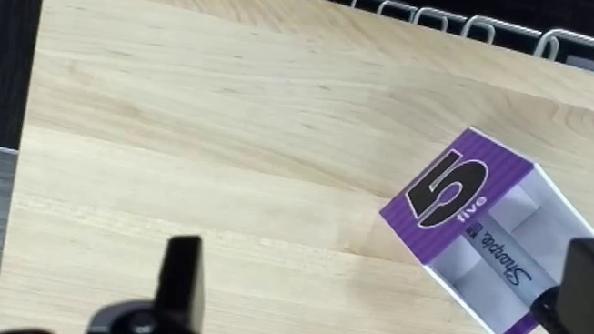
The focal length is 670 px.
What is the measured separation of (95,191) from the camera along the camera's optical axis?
0.397 m

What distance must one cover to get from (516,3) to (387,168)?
3.346ft

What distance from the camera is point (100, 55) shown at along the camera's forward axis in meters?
0.377

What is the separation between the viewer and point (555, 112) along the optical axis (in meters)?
0.439

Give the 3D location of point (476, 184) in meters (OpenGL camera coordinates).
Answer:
(0.100, -0.010, -0.380)

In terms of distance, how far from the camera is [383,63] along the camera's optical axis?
0.409m

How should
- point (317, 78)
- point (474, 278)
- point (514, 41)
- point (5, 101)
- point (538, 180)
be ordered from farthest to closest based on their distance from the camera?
point (514, 41)
point (5, 101)
point (474, 278)
point (317, 78)
point (538, 180)

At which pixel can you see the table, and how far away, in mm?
(183,110), 394 mm

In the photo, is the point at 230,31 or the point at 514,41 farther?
the point at 514,41

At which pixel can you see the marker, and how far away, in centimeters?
(528,280), 37.5 centimeters

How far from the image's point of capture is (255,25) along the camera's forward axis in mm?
389

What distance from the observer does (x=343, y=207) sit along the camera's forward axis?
43.0 centimetres

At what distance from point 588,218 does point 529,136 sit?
0.078 metres

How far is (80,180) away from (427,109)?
0.712 ft

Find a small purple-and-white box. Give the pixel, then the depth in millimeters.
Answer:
(453,193), 389 millimeters

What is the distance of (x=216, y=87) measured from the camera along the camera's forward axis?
39.5cm

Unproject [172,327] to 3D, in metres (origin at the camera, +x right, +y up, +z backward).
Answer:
(-0.021, -0.027, -0.112)

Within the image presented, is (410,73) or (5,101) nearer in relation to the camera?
(410,73)

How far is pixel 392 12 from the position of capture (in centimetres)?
128.3

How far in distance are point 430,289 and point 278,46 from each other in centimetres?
19.7
